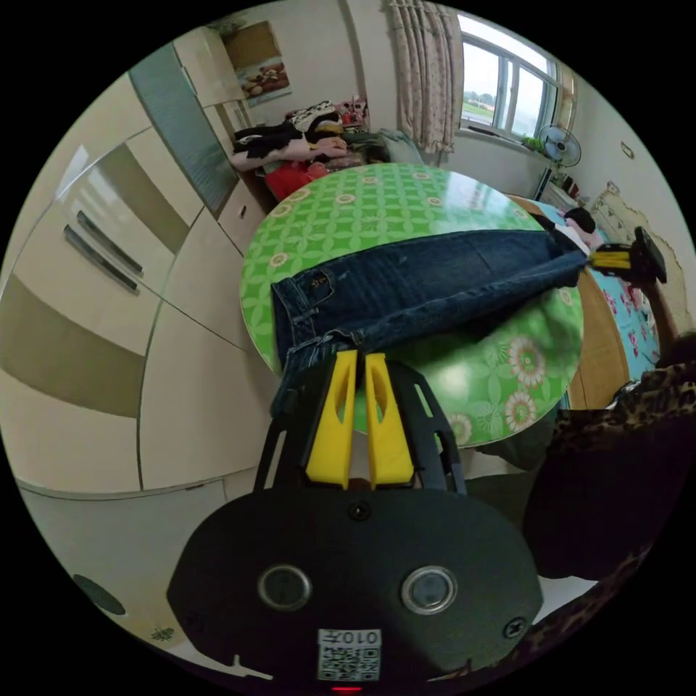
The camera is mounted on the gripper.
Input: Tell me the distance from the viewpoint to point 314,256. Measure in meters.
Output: 0.641 m
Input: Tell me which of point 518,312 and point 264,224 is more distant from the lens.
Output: point 264,224
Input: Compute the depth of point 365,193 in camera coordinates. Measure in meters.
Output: 0.761 m
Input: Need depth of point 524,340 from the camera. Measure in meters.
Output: 0.478 m
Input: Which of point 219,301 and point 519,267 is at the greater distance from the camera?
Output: point 219,301
